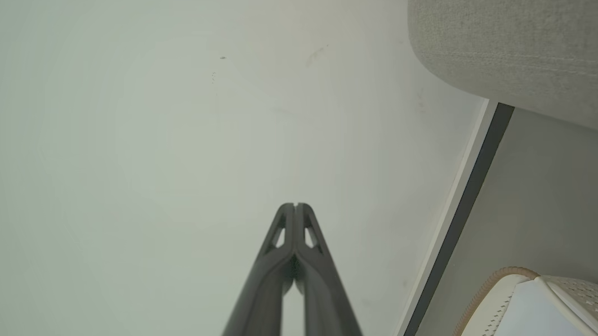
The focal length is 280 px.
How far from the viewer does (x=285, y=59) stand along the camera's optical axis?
511 millimetres

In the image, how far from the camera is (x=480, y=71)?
26.2 centimetres

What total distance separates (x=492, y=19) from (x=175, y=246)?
0.689 metres

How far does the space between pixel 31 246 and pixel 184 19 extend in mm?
628

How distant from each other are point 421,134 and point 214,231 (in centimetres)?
50.9

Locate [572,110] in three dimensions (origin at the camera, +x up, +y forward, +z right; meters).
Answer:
(0.044, 0.198, 0.203)

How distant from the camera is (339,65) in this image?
521 millimetres

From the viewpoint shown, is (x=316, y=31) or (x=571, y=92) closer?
(x=571, y=92)

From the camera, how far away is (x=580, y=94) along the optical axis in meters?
0.174

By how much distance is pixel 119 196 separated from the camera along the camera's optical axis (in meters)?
0.582

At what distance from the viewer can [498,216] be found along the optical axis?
58.2 centimetres

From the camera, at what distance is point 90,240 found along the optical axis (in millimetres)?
616

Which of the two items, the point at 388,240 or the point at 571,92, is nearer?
the point at 571,92

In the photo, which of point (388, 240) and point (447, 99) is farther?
point (388, 240)

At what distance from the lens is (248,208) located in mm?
619

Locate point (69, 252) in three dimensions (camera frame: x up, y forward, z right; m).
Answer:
(-0.200, 0.623, -0.549)

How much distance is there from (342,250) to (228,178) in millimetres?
336

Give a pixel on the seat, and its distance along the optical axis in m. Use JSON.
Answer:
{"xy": [536, 43], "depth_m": 0.186}
